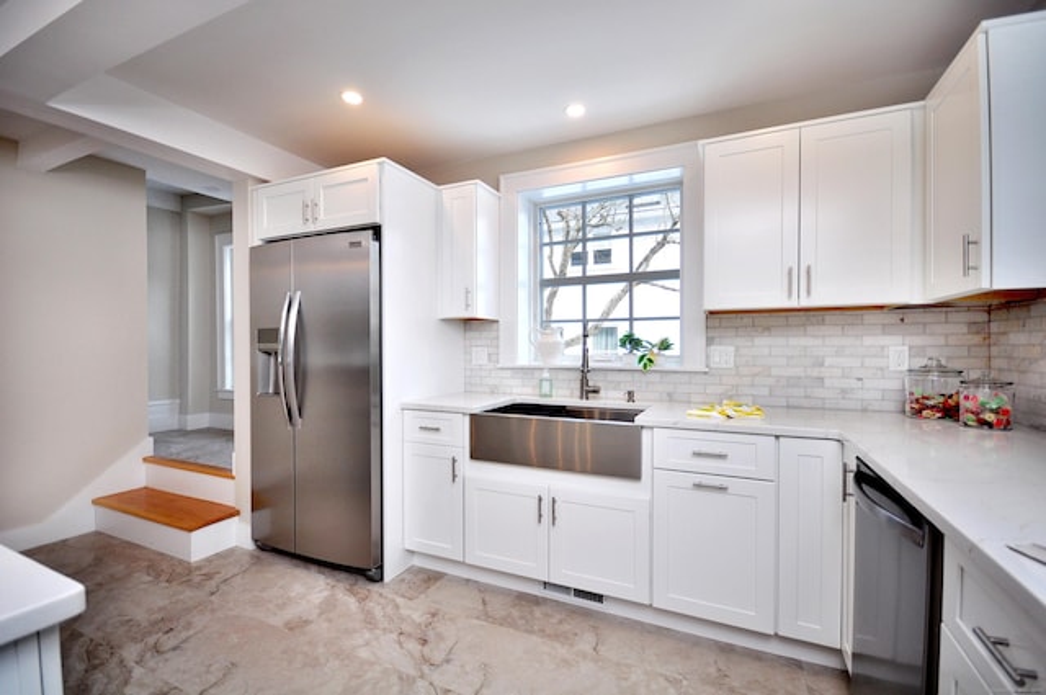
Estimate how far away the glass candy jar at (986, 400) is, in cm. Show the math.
Opposite edges: (958, 400), (1013, 400)
True size: about 21.0 cm
Apparent size = 1013 - 958 = 55 px
Focal length: about 470 px
Distance = focal length * true size / apparent size = 470 * 21.0 / 55 = 179.5 cm
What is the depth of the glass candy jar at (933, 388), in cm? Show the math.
Opposite edges: (933, 357), (933, 419)
True size: about 27.0 cm
Apparent size = 419 - 357 = 62 px
Distance = focal length * true size / apparent size = 470 * 27.0 / 62 = 204.7 cm
